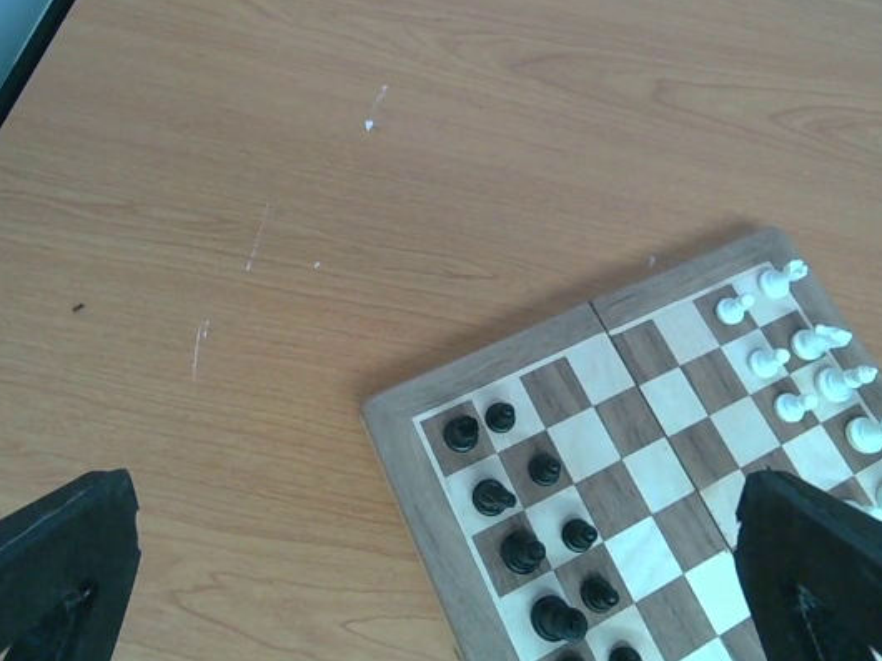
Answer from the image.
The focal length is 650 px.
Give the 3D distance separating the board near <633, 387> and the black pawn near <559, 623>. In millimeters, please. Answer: 127
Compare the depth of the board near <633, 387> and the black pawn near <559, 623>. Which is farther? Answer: board
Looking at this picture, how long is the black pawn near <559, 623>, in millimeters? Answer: 24
